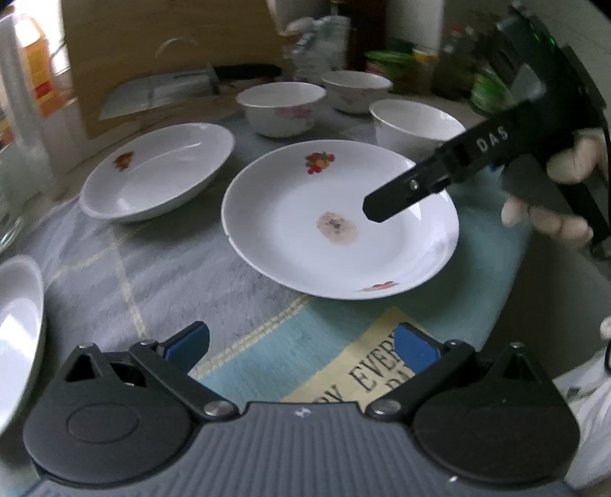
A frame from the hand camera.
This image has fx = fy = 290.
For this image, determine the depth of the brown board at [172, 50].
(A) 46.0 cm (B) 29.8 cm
(B) 29.8 cm
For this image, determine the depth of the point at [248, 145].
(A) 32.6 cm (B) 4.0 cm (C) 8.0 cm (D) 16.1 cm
(A) 32.6 cm
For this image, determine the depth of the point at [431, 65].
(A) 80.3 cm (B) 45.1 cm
(B) 45.1 cm
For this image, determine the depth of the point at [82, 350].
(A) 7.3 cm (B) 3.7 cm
(A) 7.3 cm
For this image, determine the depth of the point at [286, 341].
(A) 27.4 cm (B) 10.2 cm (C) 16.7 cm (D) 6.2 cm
(C) 16.7 cm
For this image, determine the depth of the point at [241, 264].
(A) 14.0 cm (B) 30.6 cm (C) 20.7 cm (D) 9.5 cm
(C) 20.7 cm
